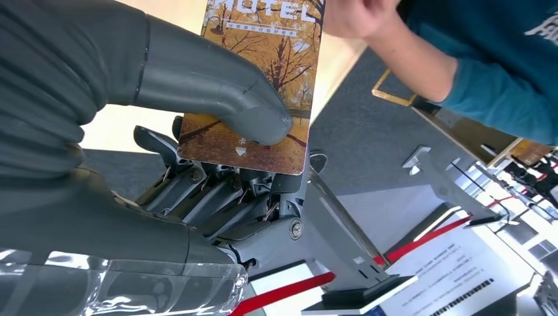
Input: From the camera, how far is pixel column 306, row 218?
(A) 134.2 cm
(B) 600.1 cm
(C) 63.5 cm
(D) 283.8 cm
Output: A
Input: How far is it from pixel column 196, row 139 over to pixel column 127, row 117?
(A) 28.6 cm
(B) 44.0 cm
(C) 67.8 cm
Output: A
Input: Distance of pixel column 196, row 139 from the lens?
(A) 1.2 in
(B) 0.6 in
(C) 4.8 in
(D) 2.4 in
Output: C
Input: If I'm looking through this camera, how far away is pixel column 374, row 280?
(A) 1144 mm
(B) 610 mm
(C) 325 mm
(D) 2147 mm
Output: A
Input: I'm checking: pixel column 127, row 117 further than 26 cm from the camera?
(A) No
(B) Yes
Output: B
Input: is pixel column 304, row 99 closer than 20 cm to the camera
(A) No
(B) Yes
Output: B
